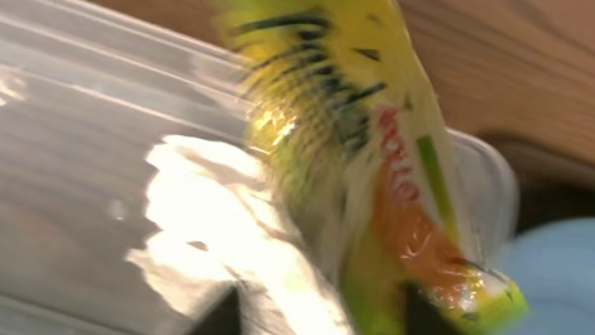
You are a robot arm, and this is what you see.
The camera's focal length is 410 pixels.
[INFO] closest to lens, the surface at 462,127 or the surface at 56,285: the surface at 56,285
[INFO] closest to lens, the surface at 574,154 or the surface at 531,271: the surface at 531,271
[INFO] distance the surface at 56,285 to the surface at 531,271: 25.2 cm
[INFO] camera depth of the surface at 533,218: 24.6 cm
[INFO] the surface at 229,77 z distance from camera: 24.7 cm
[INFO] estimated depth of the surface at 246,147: 23.5 cm
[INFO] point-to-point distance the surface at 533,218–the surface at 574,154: 5.2 cm
